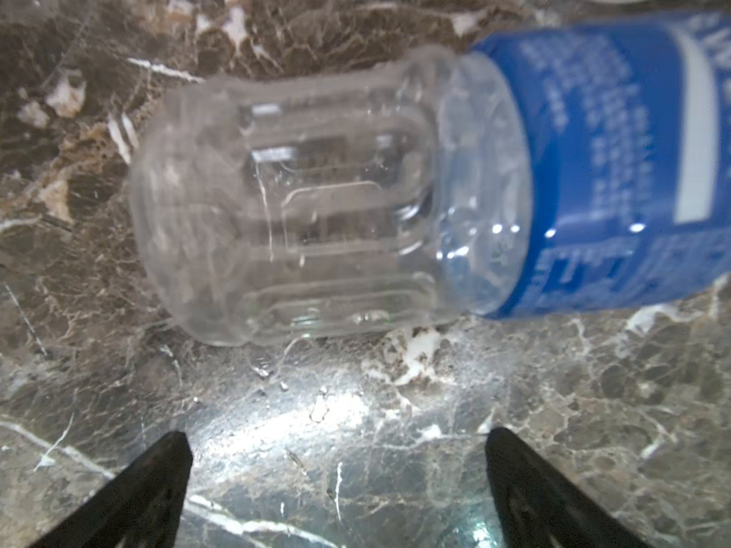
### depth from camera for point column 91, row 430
Maybe 4.8 inches.

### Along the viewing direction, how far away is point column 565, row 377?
5.2 inches, roughly.

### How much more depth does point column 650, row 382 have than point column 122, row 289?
The gap is 0.8 inches.

